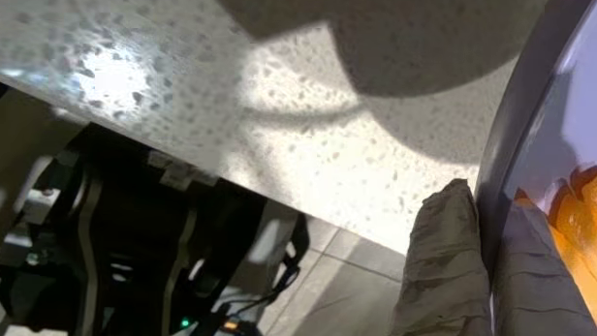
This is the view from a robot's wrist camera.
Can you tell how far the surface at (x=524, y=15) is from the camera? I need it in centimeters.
27 centimeters
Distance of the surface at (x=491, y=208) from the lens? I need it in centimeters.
11 centimeters
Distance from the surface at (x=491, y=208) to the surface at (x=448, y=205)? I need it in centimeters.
1 centimeter
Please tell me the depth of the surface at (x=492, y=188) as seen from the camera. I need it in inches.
4 inches
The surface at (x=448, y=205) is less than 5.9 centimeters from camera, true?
no
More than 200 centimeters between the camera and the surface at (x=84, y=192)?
no
